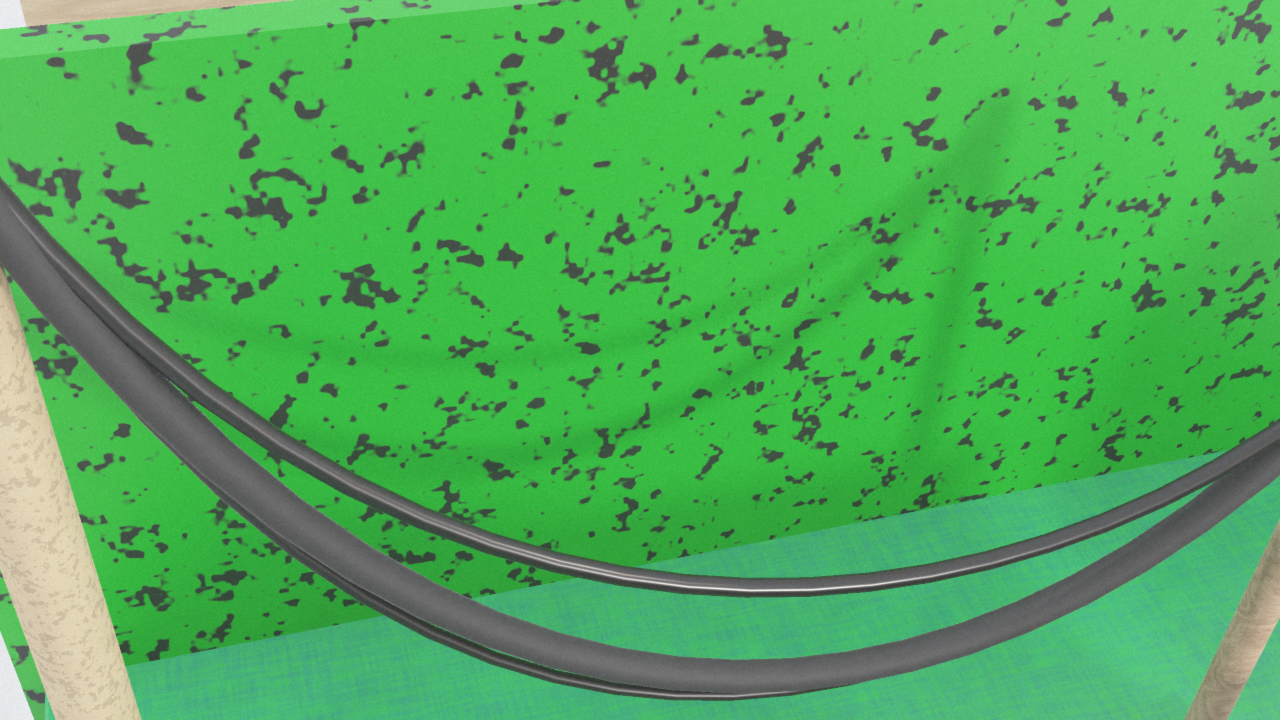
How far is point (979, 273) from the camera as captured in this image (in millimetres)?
696

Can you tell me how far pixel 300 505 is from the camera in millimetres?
428

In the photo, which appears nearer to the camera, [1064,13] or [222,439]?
[222,439]

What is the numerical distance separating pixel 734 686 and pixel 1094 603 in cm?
30.7

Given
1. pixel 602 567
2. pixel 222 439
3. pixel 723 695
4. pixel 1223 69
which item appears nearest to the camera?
pixel 222 439

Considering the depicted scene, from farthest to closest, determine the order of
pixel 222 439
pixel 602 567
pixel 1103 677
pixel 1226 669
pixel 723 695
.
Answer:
pixel 1103 677 → pixel 1226 669 → pixel 723 695 → pixel 602 567 → pixel 222 439

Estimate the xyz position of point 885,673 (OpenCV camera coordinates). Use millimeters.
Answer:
(88, 112, 537)

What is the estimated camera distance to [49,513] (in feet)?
1.309

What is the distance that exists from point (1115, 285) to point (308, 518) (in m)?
0.450

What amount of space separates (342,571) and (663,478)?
301mm

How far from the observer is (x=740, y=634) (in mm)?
736

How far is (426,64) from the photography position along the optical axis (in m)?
0.544

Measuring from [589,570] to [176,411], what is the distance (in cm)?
14.2

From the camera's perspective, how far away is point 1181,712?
0.712 metres

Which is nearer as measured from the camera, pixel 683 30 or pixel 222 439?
pixel 222 439

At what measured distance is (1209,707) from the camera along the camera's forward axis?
60.4 centimetres

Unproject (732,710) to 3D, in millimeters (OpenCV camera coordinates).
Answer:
(43, 164, 702)

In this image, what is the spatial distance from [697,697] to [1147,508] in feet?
0.551

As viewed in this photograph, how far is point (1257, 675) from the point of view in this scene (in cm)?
73.0

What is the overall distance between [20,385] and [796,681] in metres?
0.283

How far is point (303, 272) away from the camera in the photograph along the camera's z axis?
0.588 meters

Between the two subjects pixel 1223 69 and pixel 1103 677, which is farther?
pixel 1103 677

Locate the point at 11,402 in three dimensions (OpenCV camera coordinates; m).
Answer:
(-0.156, 0.011, 0.372)
